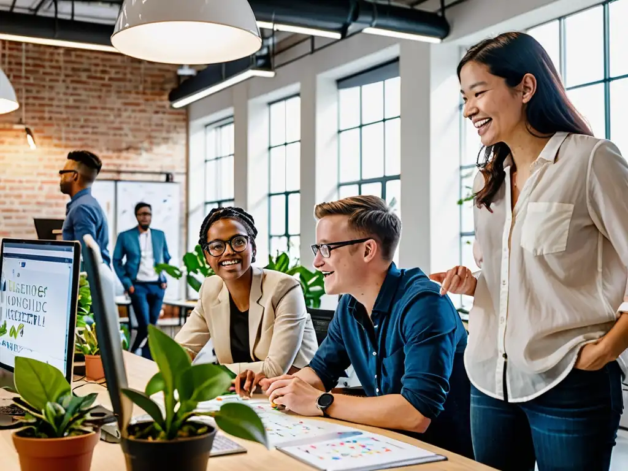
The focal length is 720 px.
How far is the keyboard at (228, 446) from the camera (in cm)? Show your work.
Opposite edges: (209, 454), (246, 449)
True size ≈ 7.8 cm
Apparent size = √((246 − 209)² + (454 − 449)²) = 37 px
Distance = focal length × true size ÷ apparent size = 720 × 7.8 ÷ 37 = 151.8 cm
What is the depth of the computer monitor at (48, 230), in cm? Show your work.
Opposite edges: (33, 221), (63, 221)
True size ≈ 26.6 cm
Apparent size = 63 − 33 = 30 px
Distance = focal length × true size ÷ apparent size = 720 × 26.6 ÷ 30 = 638.4 cm
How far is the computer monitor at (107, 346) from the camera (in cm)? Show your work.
Opposite edges: (86, 235), (123, 435)
True size ≈ 28.5 cm
Apparent size = √((123 − 86)² + (435 − 235)²) = 203 px
Distance = focal length × true size ÷ apparent size = 720 × 28.5 ÷ 203 = 101.1 cm
